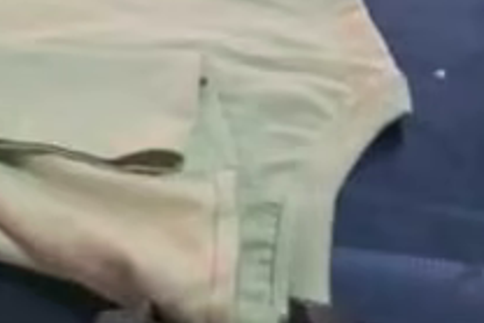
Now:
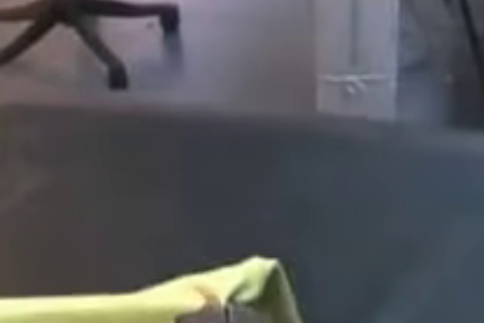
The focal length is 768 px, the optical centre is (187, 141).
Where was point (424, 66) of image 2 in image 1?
out of view
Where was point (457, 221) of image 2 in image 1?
out of view
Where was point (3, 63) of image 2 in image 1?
out of view
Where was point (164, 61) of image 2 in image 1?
out of view
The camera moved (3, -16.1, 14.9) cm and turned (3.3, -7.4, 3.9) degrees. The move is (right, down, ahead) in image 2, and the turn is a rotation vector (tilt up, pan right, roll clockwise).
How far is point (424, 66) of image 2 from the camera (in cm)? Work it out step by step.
Same point in image 1: out of view, so can't triangulate
Depth ≈ 197.1 cm
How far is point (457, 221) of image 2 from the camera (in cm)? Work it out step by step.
Same point in image 1: out of view, so can't triangulate
Depth ≈ 35.4 cm
